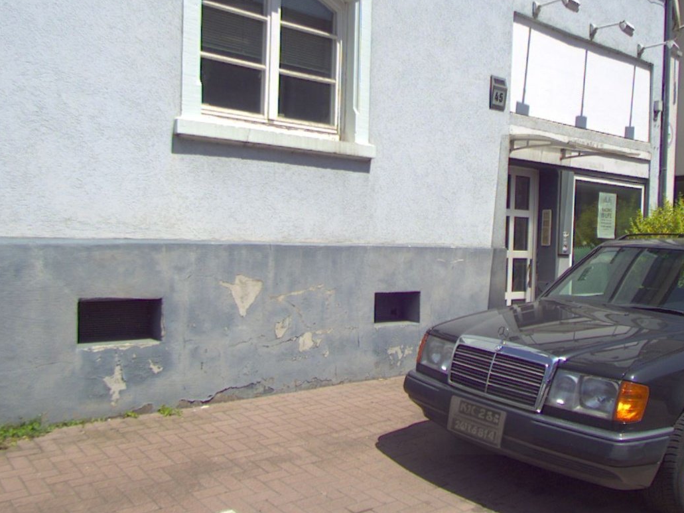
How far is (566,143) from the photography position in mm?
8059

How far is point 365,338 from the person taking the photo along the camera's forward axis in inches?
241

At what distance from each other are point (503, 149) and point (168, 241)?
4.03m

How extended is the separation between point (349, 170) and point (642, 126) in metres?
5.25

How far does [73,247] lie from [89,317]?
2.05 ft

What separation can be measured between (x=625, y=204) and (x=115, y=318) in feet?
24.9

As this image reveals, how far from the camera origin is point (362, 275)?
6.10 m

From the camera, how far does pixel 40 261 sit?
4.43 m

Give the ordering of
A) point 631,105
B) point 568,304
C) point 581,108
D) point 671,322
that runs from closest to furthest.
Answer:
point 671,322, point 568,304, point 581,108, point 631,105

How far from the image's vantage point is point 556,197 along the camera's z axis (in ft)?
26.7

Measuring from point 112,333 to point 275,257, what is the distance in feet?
4.55

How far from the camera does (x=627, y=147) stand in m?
8.81

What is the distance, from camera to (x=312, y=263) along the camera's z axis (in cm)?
576

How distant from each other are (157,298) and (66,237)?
809mm

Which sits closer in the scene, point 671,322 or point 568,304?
point 671,322

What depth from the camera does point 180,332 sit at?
16.5 ft

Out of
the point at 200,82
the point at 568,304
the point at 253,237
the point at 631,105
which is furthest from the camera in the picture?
the point at 631,105

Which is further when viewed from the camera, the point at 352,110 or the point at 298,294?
the point at 352,110

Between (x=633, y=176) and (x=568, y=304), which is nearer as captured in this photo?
(x=568, y=304)

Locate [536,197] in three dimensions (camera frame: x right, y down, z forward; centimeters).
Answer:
(248, -72, 829)

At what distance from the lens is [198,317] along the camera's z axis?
5.12m

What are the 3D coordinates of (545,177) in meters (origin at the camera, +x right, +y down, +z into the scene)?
(2.58, -0.96, 8.23)

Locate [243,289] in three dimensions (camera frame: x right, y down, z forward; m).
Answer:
(-0.79, 0.26, 5.35)
